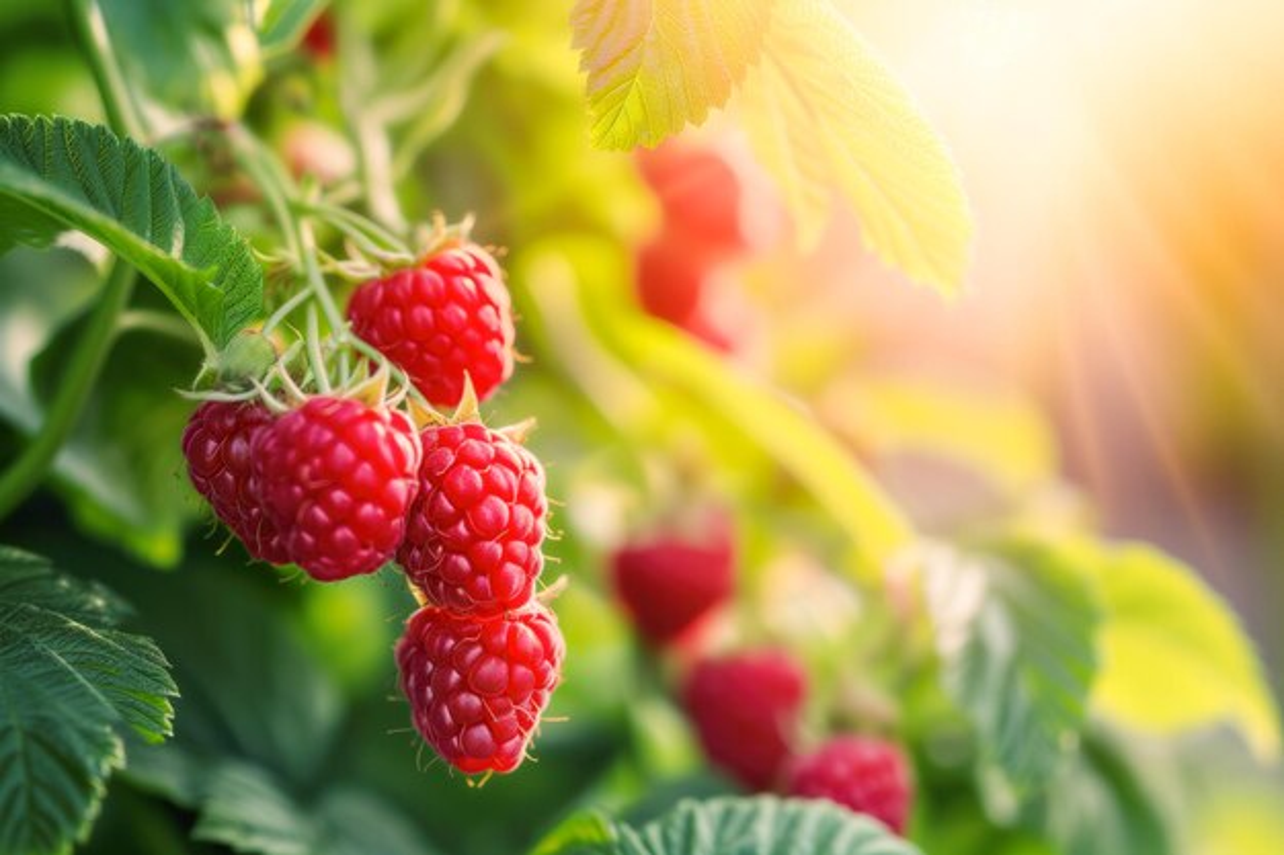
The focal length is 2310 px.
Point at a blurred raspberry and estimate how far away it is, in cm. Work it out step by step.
Pixel: (747, 712)
Edge pixels: (741, 655), (753, 788)
Apparent span = √((753 - 741)² + (788 - 655)²) = 134 px
True span ≈ 2.3 cm
Distance from the camera = focal length · true span / apparent span = 2310 · 2.3 / 134 = 39.6 cm
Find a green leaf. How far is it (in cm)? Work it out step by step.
Pixel: (1016, 653)
Edge pixels: (991, 556), (1045, 780)
Apparent span = √((1045 - 991)² + (780 - 556)²) = 230 px
True span ≈ 3.7 cm
Distance from the camera = focal length · true span / apparent span = 2310 · 3.7 / 230 = 37.2 cm
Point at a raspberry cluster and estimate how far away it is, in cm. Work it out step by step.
Pixel: (413, 505)
Edge pixels: (351, 300), (503, 771)
Apparent span = √((503 - 351)² + (771 - 300)²) = 495 px
True span ≈ 5.5 cm
Distance from the camera = focal length · true span / apparent span = 2310 · 5.5 / 495 = 25.7 cm
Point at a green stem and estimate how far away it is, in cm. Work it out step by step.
Pixel: (318, 279)
Edge pixels: (298, 222), (339, 339)
Apparent span = √((339 - 298)² + (339 - 222)²) = 124 px
True span ≈ 1.4 cm
Distance from the camera = focal length · true span / apparent span = 2310 · 1.4 / 124 = 26.1 cm
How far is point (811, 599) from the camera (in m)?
0.44
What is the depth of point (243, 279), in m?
0.25
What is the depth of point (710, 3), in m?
0.26
